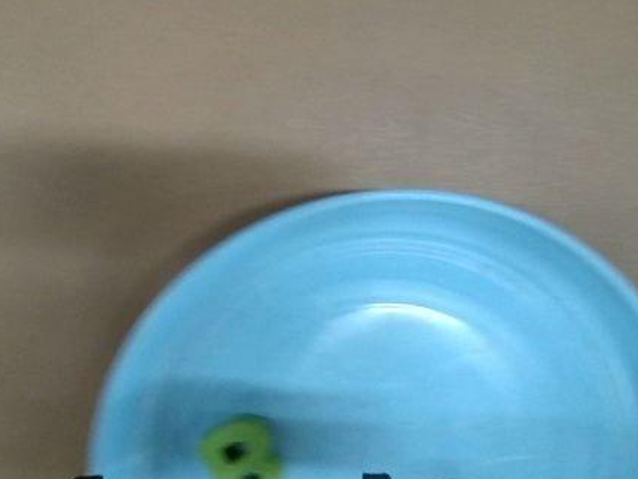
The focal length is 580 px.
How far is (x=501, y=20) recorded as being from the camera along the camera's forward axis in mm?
200

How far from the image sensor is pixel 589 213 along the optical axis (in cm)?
20.7

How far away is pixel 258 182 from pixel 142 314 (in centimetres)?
6.2

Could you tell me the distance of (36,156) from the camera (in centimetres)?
19.0

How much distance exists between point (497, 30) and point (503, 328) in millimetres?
99

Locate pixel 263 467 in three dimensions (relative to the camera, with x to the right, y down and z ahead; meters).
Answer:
(-0.019, 0.080, 0.194)

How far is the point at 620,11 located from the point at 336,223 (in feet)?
0.388

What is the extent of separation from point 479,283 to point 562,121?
62 millimetres

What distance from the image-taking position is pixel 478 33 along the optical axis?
0.199 metres

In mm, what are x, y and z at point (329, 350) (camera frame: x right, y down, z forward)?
(3, 38, 197)

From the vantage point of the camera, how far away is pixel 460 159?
202 mm

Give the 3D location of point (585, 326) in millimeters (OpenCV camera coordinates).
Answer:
(87, 29, 194)

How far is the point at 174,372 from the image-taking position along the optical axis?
0.601 feet

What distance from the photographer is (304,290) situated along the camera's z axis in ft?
0.628

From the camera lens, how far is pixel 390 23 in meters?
0.197

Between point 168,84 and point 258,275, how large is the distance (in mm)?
71

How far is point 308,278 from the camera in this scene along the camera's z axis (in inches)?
7.48

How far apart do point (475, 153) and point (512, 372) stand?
0.076m
